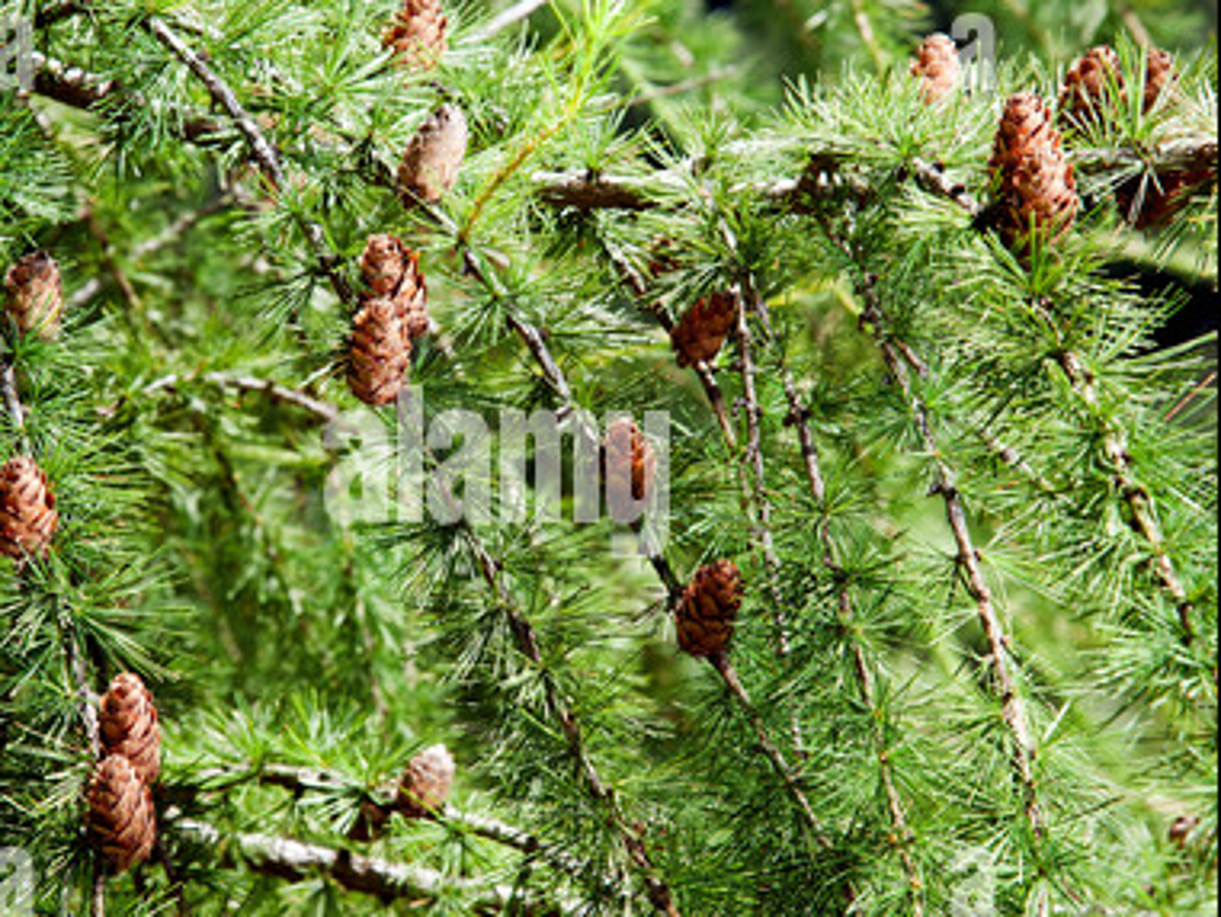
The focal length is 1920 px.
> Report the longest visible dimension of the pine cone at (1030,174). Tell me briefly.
I'd guess 33 mm.
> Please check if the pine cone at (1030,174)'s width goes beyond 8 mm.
yes
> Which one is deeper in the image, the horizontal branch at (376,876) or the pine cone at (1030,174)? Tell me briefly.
It would be the horizontal branch.
